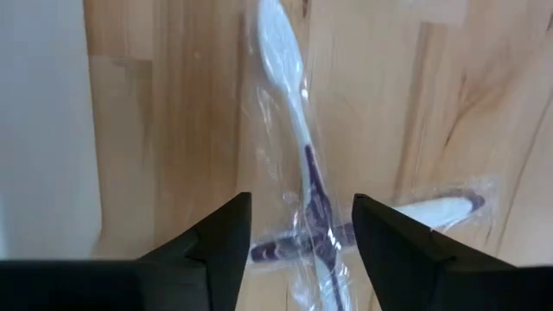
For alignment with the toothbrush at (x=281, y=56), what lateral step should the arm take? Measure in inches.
Left: 0.3 inches
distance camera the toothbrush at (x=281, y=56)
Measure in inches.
Approximately 4.3 inches
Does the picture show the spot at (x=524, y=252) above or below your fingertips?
Below
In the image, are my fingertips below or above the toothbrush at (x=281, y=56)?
Below
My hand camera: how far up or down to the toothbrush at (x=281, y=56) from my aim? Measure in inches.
Up: 2.1 inches
